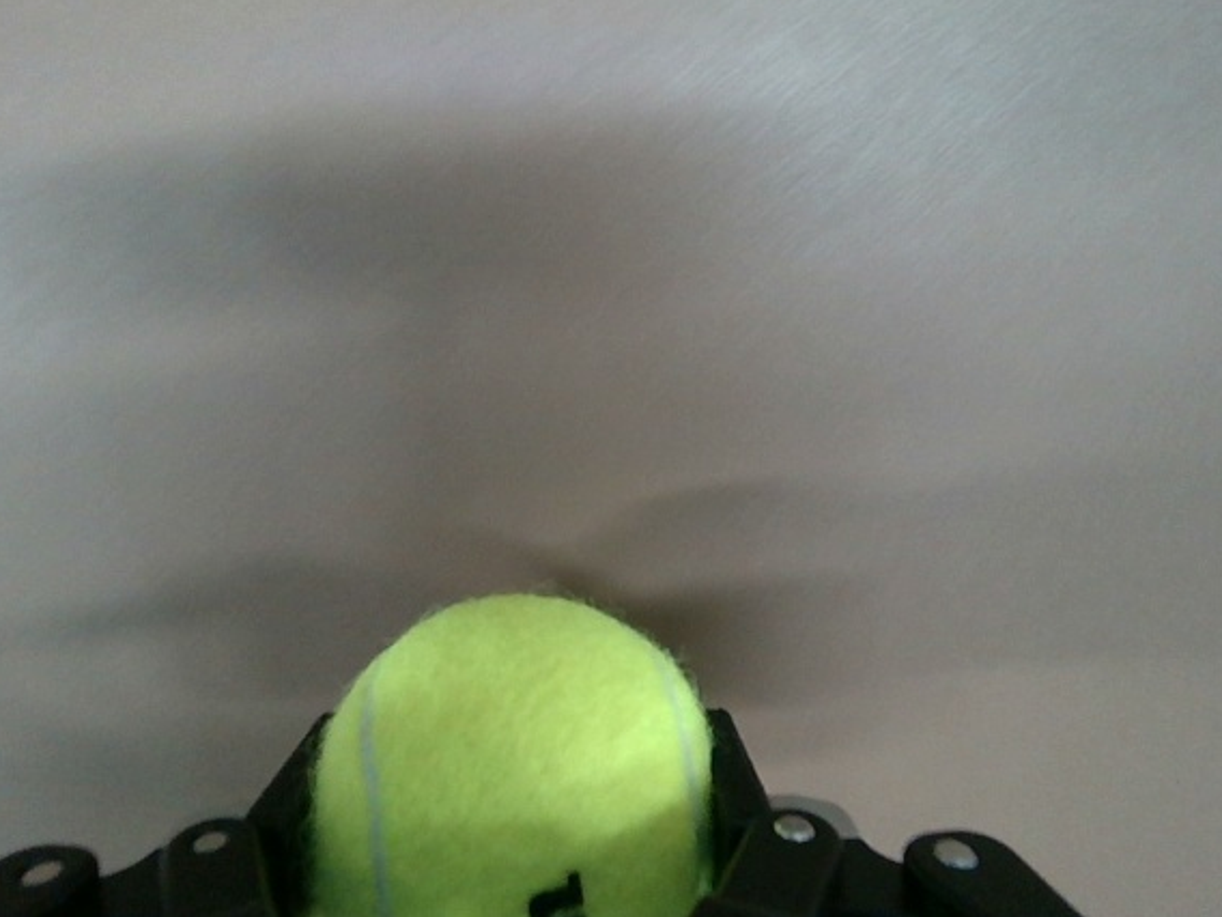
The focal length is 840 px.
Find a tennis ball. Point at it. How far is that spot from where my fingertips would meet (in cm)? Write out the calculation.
Where the fingertips would meet: pixel (524, 745), depth ≈ 16.4 cm
Tennis ball: pixel (510, 782), depth ≈ 11.5 cm
Forward = object depth - fingertip depth = 11.5 - 16.4 = -4.9 cm
Right of the fingertips ≈ 0.1 cm
Down from the fingertips ≈ -1.3 cm
Distance = sqrt(forward^2 + right^2 + down^2) = sqrt((-4.9)^2 + 0.1^2 + (-1.3)^2) = 5.1 cm
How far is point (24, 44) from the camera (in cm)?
14.5
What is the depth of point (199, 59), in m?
0.14
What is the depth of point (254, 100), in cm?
14.6
